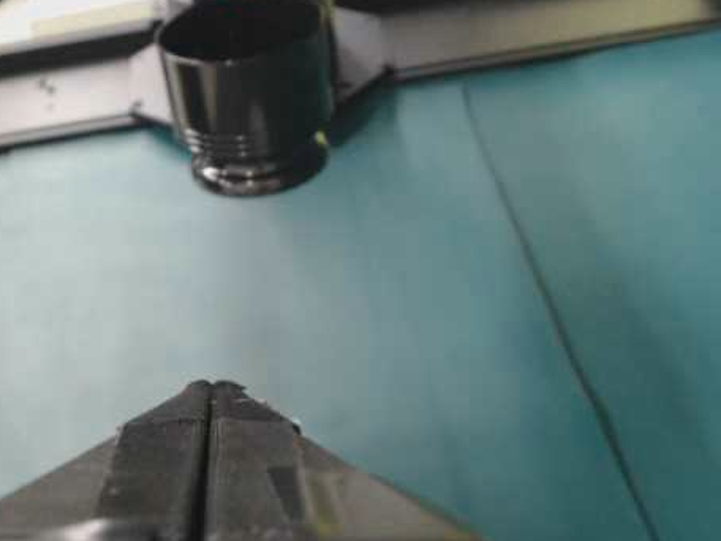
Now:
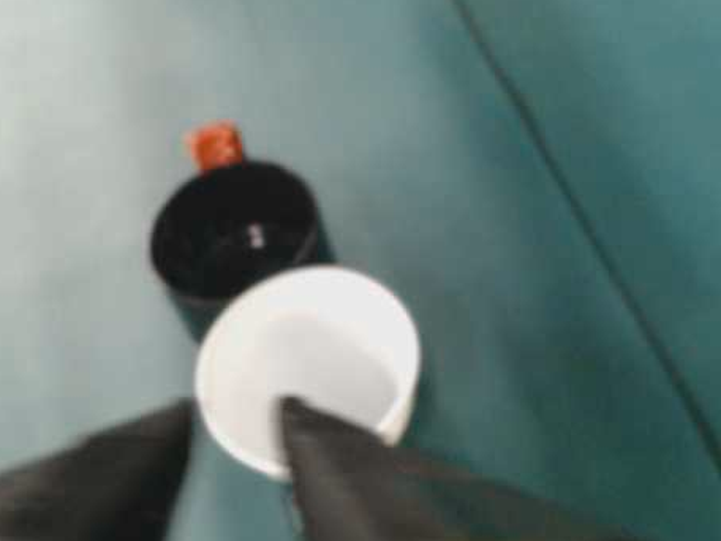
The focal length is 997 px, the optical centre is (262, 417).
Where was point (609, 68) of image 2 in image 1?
[687, 397]
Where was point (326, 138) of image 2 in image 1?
[410, 408]
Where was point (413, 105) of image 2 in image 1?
[497, 394]
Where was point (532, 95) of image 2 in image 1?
[611, 407]
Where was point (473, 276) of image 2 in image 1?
out of view
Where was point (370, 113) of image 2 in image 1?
[455, 394]
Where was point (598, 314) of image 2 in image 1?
out of view
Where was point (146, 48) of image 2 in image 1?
[253, 296]
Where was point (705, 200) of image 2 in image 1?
out of view
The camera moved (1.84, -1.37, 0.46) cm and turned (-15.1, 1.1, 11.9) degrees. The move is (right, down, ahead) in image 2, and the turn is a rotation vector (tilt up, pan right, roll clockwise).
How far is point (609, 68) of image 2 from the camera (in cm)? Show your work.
Same point in image 1: (687, 397)
Lens distortion: small
With the camera's turn undone = (687, 397) rotated by (15.1, -1.1, -11.9) degrees = (645, 38)
Shift in x = 645 − 609 = 36 px
Pixels from centre = 645 − 262 = 383 px
Depth = (focal length × move right − pixels from centre × move ahead) / shift = (997 × 1.84 − 383 × 0.46) / 36 = (1834.48 − 176.18) / 36 = 1658.3 / 36 = 46.1 cm
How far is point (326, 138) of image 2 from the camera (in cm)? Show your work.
Same point in image 1: (410, 408)
Lens distortion: small
With the camera's turn undone = (410, 408) rotated by (15.1, -1.1, -11.9) degrees = (363, 110)
Shift in x = 363 − 326 = 37 px
Pixels from centre = 363 − 262 = 101 px
Depth = (focal length × move right − pixels from centre × move ahead) / shift = (997 × 1.84 − 101 × 0.46) / 37 = (1834.48 − 46.46) / 37 = 1788.02 / 37 = 48.3 cm
